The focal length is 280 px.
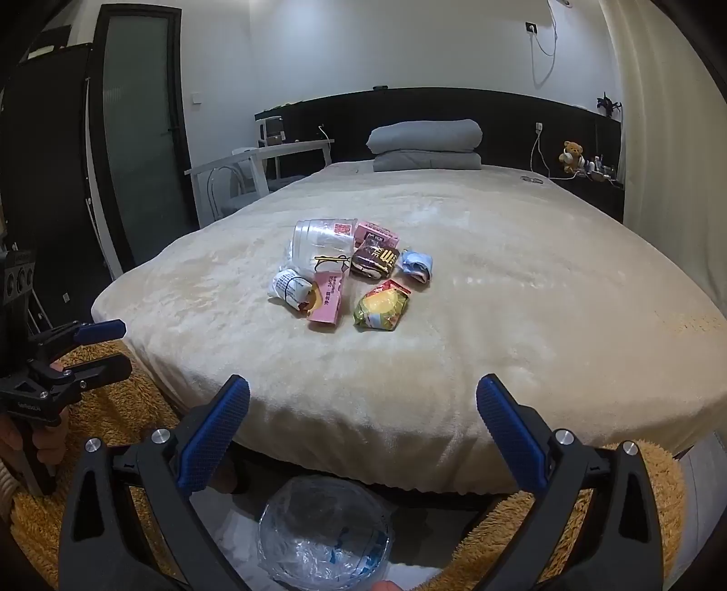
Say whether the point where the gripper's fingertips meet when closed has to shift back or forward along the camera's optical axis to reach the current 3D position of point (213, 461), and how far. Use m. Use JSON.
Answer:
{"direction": "back", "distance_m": 0.055}

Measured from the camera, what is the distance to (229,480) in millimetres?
489

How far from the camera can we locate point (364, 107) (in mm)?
1709

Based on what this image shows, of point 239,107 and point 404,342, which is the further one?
point 239,107

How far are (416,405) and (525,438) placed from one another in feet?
0.567

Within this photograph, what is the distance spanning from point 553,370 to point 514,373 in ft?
0.153

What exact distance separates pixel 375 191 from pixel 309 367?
70.7cm

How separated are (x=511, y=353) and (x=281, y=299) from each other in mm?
306

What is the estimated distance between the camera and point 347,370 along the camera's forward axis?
27.2 cm

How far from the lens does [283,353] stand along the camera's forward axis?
300 mm

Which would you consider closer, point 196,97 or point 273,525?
point 273,525

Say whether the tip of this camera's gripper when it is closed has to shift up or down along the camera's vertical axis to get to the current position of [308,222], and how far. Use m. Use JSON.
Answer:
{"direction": "up", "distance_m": 0.133}

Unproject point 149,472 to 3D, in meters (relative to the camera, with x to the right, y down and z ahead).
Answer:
(-0.057, 0.046, 0.049)

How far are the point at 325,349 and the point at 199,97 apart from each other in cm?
204.8

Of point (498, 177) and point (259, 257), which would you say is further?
point (498, 177)

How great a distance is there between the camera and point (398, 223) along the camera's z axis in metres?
0.522

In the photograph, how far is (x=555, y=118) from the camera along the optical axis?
1.305 m

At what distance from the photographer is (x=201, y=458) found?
6.7 cm

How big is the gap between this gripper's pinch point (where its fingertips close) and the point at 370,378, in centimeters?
13.6

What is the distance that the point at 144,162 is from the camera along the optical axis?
3.604 feet

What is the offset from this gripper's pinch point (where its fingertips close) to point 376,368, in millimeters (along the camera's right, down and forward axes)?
(15, 28, 140)

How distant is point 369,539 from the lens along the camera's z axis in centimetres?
43.0

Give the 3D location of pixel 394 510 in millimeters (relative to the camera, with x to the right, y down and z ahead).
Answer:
(77, 461, 489)

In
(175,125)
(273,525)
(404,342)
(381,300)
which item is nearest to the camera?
(404,342)

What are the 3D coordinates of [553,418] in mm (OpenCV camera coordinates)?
(177, 107, 194)

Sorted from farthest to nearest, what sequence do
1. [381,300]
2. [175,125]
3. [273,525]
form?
[175,125] > [273,525] > [381,300]

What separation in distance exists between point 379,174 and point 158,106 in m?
1.473
